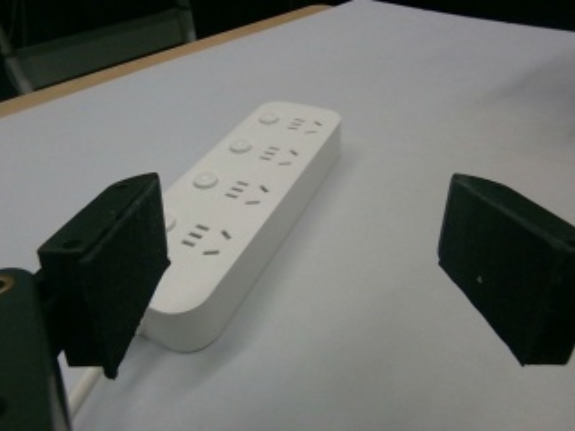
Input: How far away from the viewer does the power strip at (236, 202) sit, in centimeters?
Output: 22.5 cm
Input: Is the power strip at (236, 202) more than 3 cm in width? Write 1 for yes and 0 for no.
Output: 1
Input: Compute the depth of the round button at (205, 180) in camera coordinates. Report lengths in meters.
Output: 0.239 m
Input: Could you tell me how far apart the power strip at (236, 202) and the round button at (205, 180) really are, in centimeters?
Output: 2.8 cm
